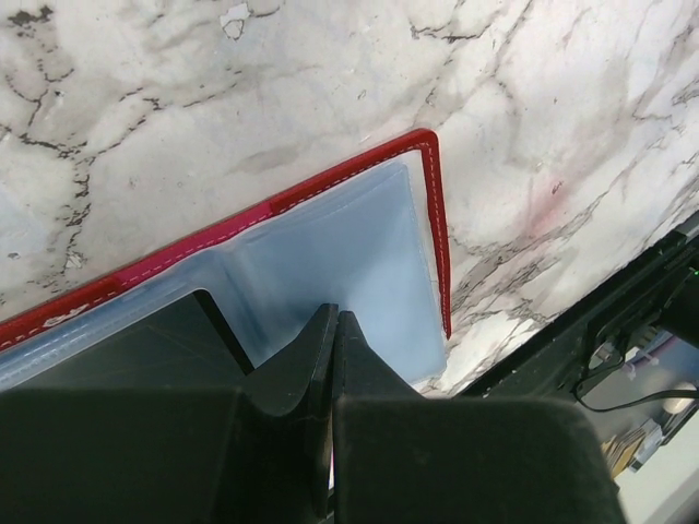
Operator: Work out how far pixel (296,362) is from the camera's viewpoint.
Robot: 9.3 centimeters
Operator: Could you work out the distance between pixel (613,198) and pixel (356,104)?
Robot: 17.6 centimeters
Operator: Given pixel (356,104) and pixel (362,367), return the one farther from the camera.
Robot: pixel (356,104)
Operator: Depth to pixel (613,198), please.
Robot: 22.8 centimeters
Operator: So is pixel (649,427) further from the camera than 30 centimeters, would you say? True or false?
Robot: true
